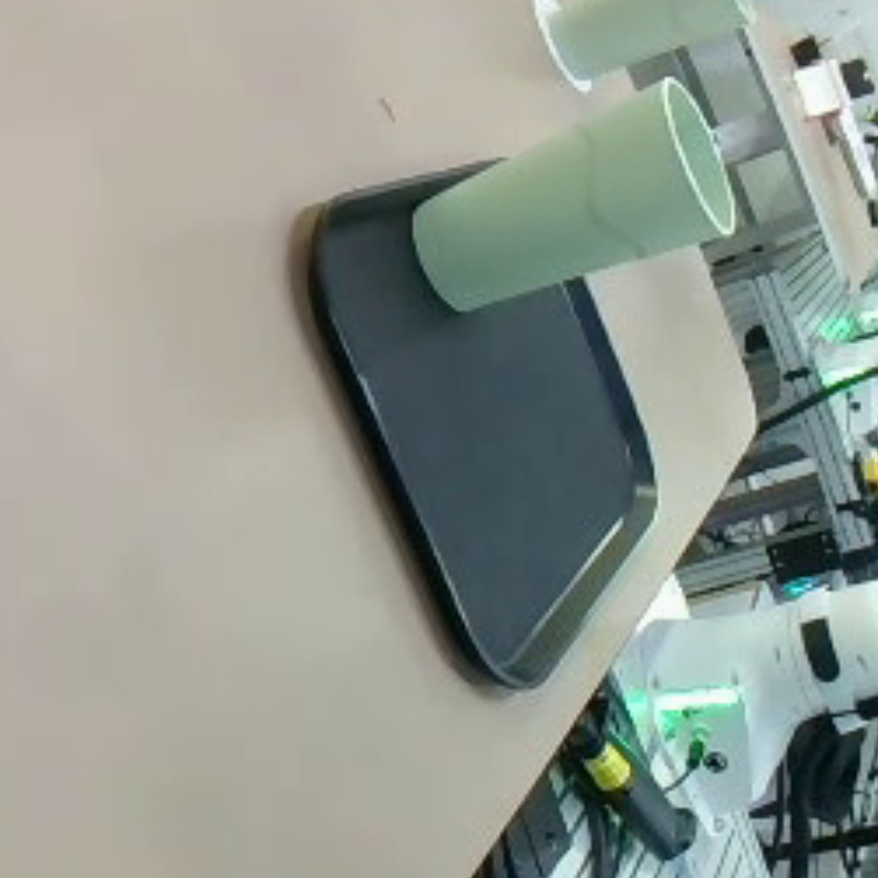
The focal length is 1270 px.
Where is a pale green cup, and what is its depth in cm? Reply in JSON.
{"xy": [627, 187], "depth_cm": 58.2}
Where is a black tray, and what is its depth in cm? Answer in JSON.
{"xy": [501, 421], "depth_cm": 70.8}
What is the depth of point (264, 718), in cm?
47.5
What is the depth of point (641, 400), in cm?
93.0
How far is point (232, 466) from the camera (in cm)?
49.4
